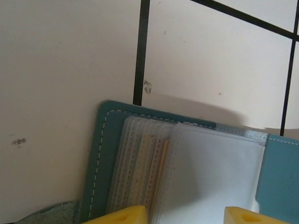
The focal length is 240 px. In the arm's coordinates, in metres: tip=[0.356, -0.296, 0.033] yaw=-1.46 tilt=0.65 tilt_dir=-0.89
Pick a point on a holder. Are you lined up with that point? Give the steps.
Holder: pixel (295, 172)
Where the gripper would land if it went straight down: (178, 212)
Gap right in the image ≈ 0.089 m
Gap up in the image ≈ 0.002 m
Image right, in the arm's axes = (cos(yaw), sin(yaw)) = (cos(-1.46), sin(-1.46)) = (0.111, -0.994)
Image up, in the arm's axes = (-sin(yaw), cos(yaw)) = (0.994, 0.111)
Move = gap right × image right + gap up × image up = 0.089 × (0.111, -0.994) + 0.002 × (0.994, 0.111) = (0.012, -0.088) m
Target = tip + move = (0.356, -0.296) + (0.012, -0.088) = (0.368, -0.384) m
Distance to move = √(0.012² + (-0.088)²) = 0.089 m
Lined up (within 0.02 m)? 0.089 ≥ 0.02, so no
